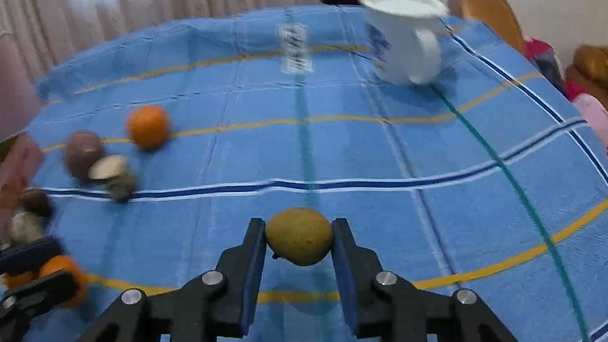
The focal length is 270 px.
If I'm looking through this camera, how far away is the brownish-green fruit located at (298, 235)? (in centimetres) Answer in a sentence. Relative to the camera, the brownish-green fruit located at (298, 235) sits at a depth of 10.4 cm.
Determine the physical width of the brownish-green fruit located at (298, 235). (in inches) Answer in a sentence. The width across the brownish-green fruit located at (298, 235) works out to 1.1 in.
